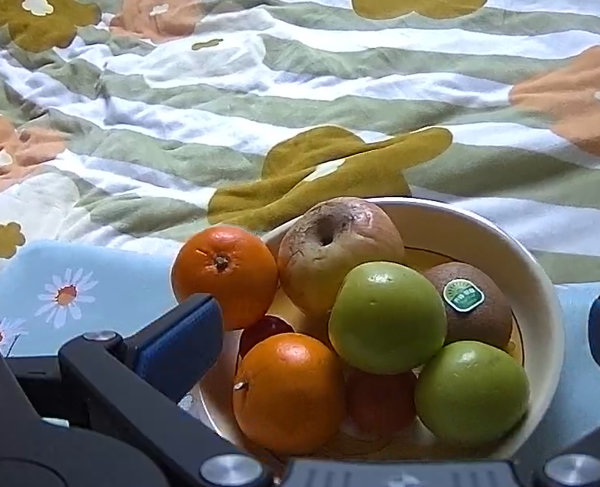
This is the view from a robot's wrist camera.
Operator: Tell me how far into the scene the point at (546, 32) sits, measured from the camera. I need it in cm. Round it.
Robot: About 86 centimetres.
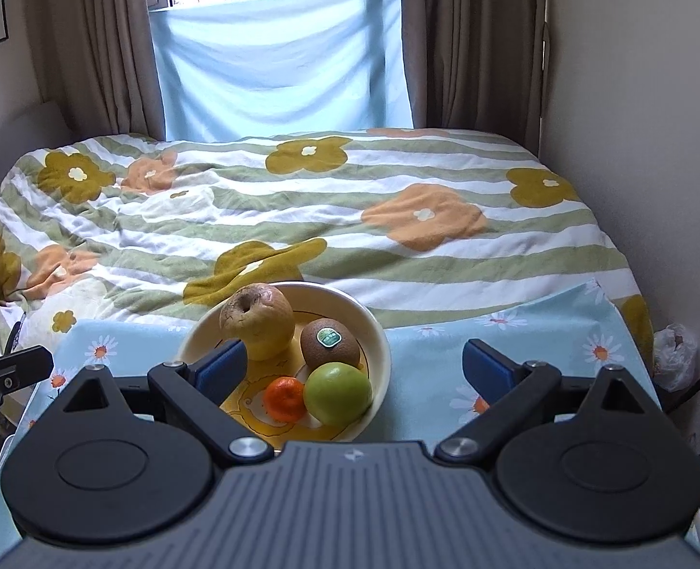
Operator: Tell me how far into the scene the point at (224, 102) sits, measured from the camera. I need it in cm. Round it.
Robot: About 140 centimetres.
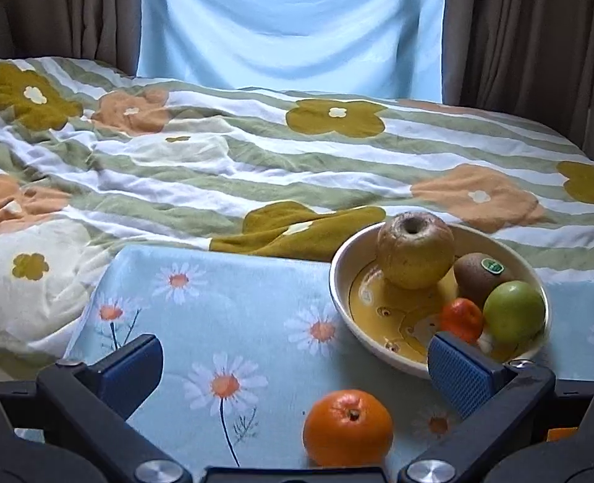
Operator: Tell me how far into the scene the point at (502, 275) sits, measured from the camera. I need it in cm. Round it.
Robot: About 38 centimetres.
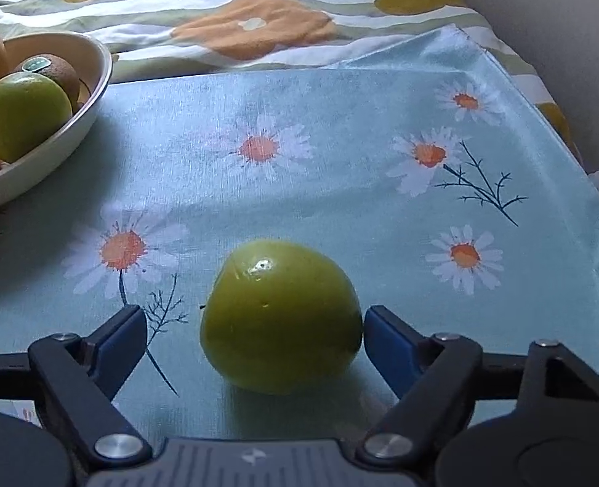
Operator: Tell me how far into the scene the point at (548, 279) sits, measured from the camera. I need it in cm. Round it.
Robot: About 20 centimetres.
